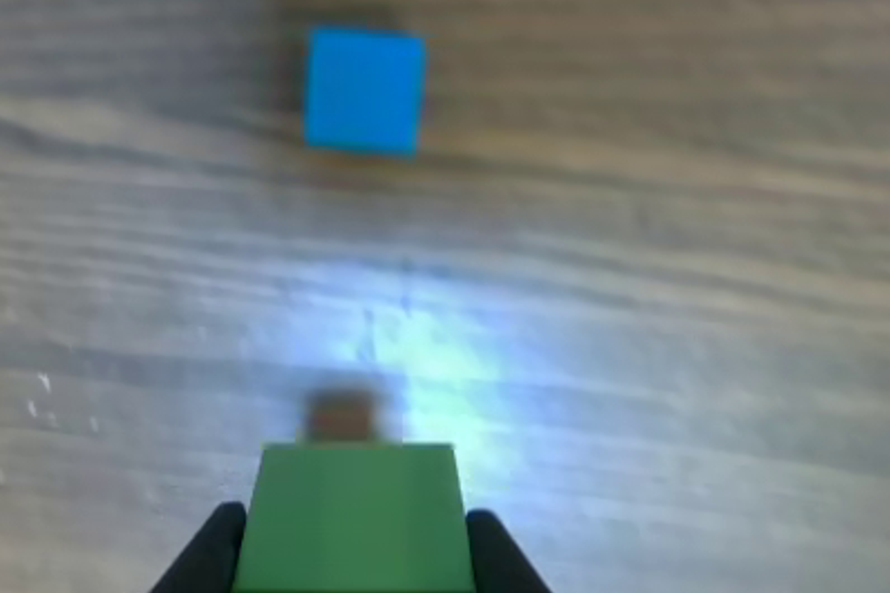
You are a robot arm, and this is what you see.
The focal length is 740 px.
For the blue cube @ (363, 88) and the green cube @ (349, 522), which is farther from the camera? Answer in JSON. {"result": "blue cube"}
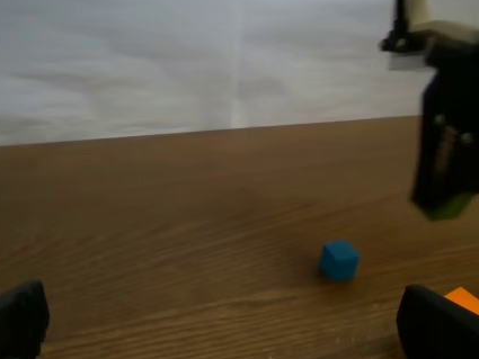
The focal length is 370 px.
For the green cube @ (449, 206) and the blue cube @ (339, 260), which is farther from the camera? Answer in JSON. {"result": "blue cube"}
